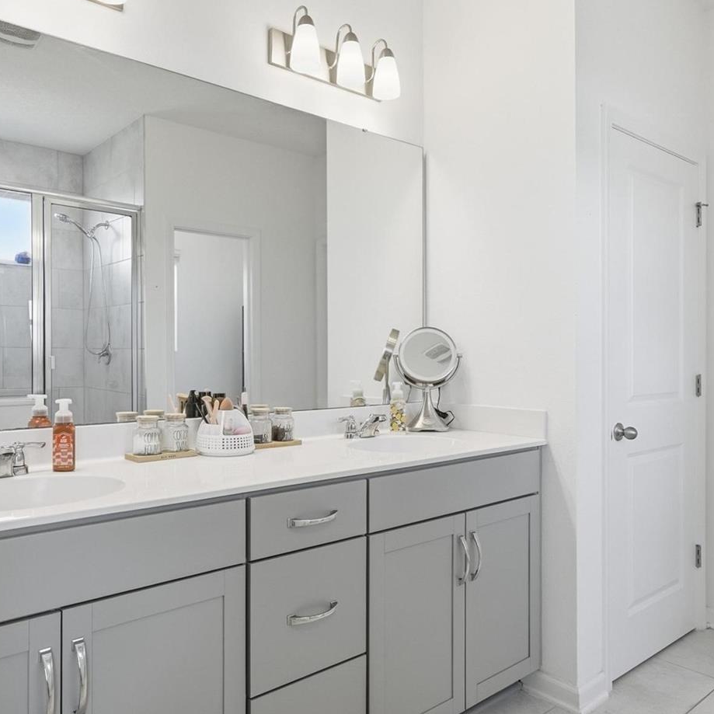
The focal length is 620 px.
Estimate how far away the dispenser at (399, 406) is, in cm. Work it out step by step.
Edge pixels: (399, 381), (396, 432)
True span ≈ 19.7 cm
Apparent span = √((399 − 396)² + (432 − 381)²) = 51 px
Depth = focal length × true span / apparent span = 620 × 19.7 / 51 = 239.5 cm
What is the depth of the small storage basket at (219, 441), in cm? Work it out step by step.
Edge pixels: (195, 439), (254, 440)
True span ≈ 18.2 cm
Apparent span = √((254 − 195)² + (440 − 439)²) = 59 px
Depth = focal length × true span / apparent span = 620 × 18.2 / 59 = 191.3 cm
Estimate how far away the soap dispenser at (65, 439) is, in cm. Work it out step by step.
Edge pixels: (64, 398), (64, 472)
True span ≈ 19.2 cm
Apparent span = 472 − 398 = 74 px
Depth = focal length × true span / apparent span = 620 × 19.2 / 74 = 160.9 cm
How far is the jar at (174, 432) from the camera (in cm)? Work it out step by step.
Edge pixels: (176, 412), (176, 452)
True span ≈ 12.1 cm
Apparent span = 452 − 412 = 40 px
Depth = focal length × true span / apparent span = 620 × 12.1 / 40 = 187.6 cm
